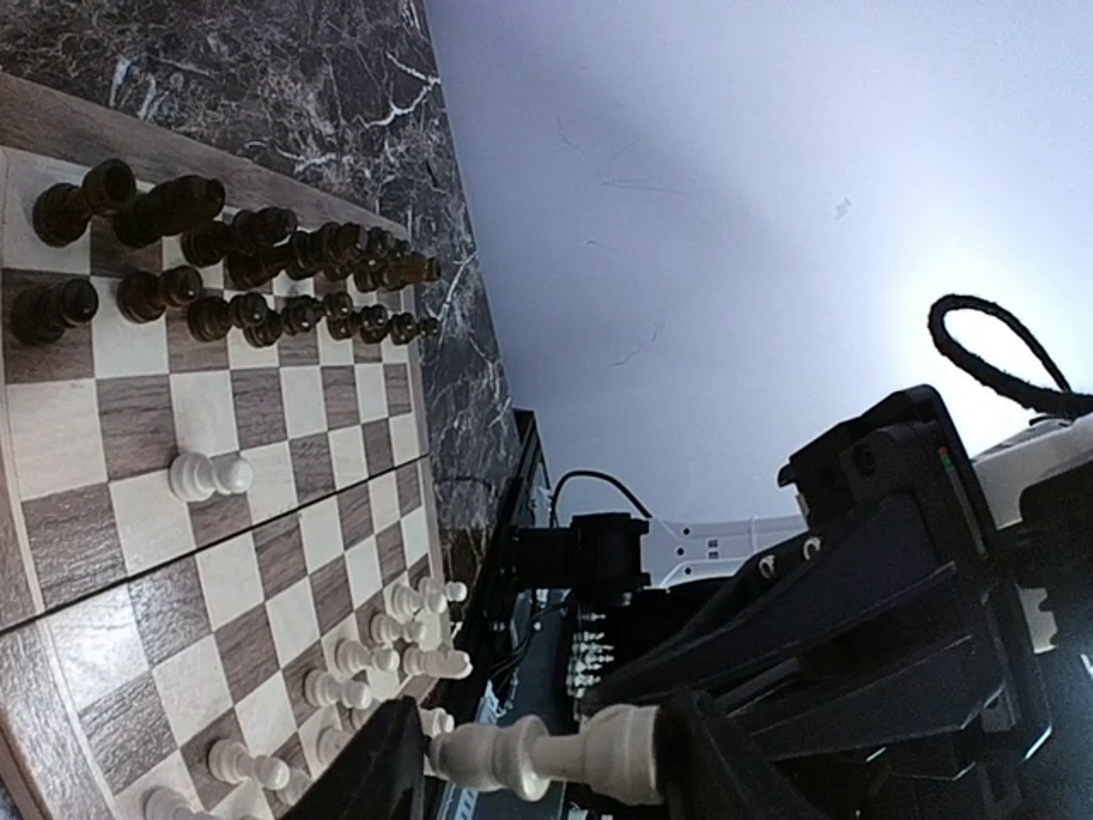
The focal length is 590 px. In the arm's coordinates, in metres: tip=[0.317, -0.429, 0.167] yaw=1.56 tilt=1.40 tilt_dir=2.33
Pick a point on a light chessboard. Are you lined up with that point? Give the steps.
Light chessboard: at (168, 624)
Where the gripper would land if lowered vertically: (545, 723)
Error right in the picture ≈ 0.028 m, ignoring height (the point only appears left of the landing spot because of the viewpoint)
Error up in the picture ≈ 0.009 m
Picture right, in the arm's axes = (cos(yaw), sin(yaw)) = (cos(1.56), sin(1.56)) = (0.011, 1.000)
Picture up, in the arm's axes = (-sin(yaw), cos(yaw)) = (-1.000, 0.011)
Move = error right × picture right + error up × picture up = 0.028 × (0.011, 1.000) + 0.009 × (-1.000, 0.011) = (-0.009, 0.028) m
Target = tip + move = (0.317, -0.429) + (-0.009, 0.028) = (0.308, -0.401) m
Distance to move = √((-0.009)² + 0.028²) = 0.029 m
Lined up (within 0.02 m)? 0.029 ≥ 0.02, so no
